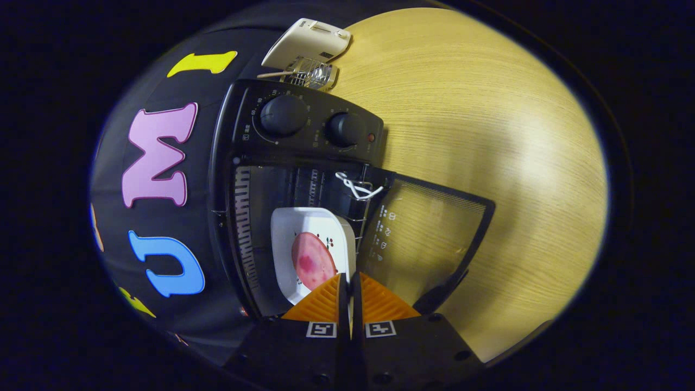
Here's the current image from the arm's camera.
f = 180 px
sensor-to-wooden table at x=488, y=136 distance: 12 centimetres
sensor-to-spot at x=329, y=115 distance: 13 centimetres
sensor-to-spot at x=441, y=217 distance: 16 centimetres
